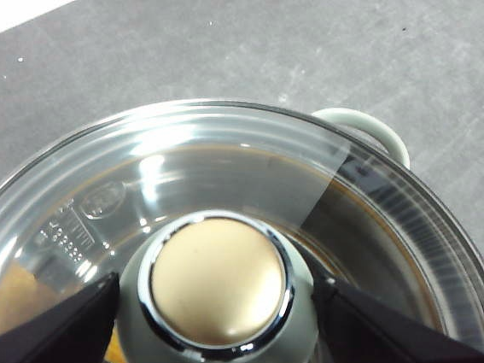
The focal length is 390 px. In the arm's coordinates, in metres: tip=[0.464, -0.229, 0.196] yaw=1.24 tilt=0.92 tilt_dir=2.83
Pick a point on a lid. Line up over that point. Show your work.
Lid: at (67, 221)
Spot straight below the gripper: (216, 283)
Offset right in the image ≈ -0.081 m
Offset up in the image ≈ 0.056 m
Image right, in the arm's axes = (cos(yaw), sin(yaw)) = (cos(1.24), sin(1.24)) = (0.325, 0.946)
Image up, in the arm's axes = (-sin(yaw), cos(yaw)) = (-0.946, 0.325)
Move = offset right × image right + offset up × image up = -0.081 × (0.325, 0.946) + 0.056 × (-0.946, 0.325) = (-0.079, -0.058) m
Target = tip + move = (0.464, -0.229) + (-0.079, -0.058) = (0.385, -0.287) m
Length of the move = √((-0.079)² + (-0.058)²) = 0.098 m
Already lined up (within 0.02 m)? 0.098 ≥ 0.02, so no
